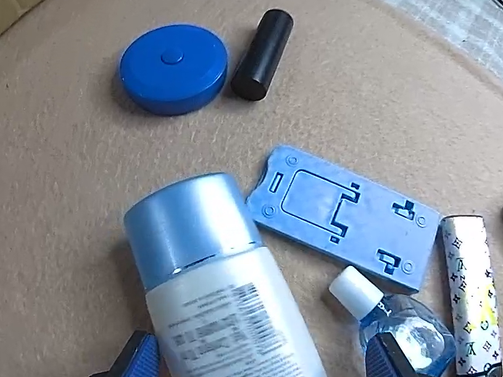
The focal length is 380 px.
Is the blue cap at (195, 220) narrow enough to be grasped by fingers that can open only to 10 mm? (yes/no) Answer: no
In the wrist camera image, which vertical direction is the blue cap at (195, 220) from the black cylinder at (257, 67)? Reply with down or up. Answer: down
